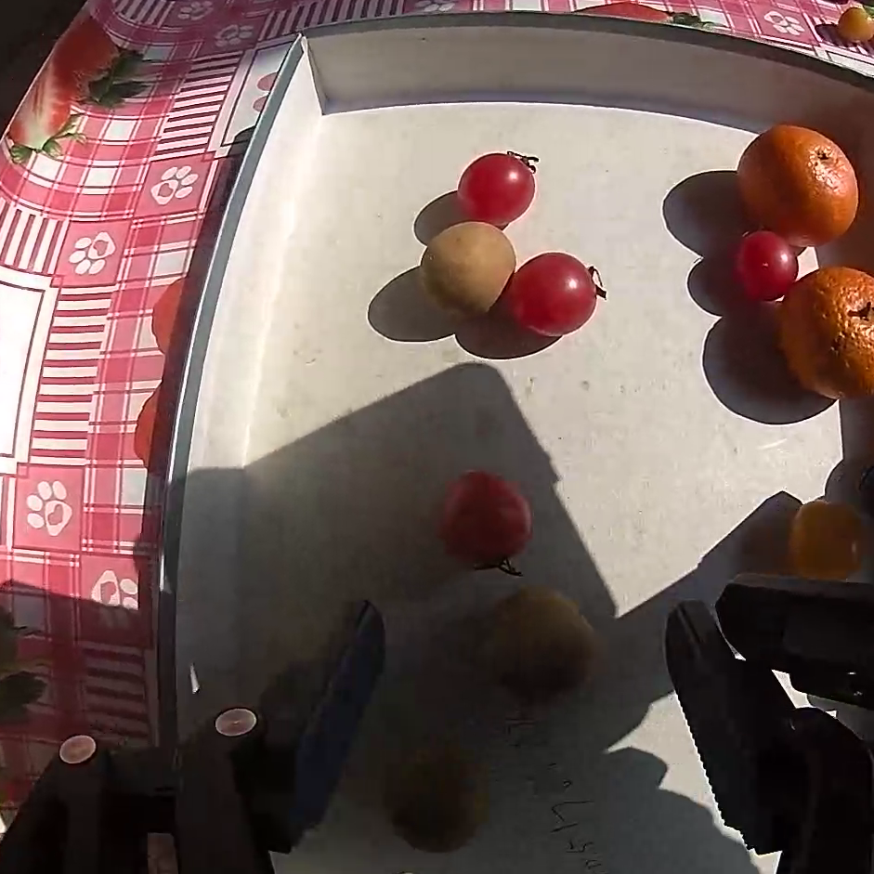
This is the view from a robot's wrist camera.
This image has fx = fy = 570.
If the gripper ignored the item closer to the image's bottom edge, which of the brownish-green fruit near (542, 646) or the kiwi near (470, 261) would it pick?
the kiwi
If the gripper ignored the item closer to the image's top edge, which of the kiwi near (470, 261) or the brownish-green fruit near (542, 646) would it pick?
the brownish-green fruit
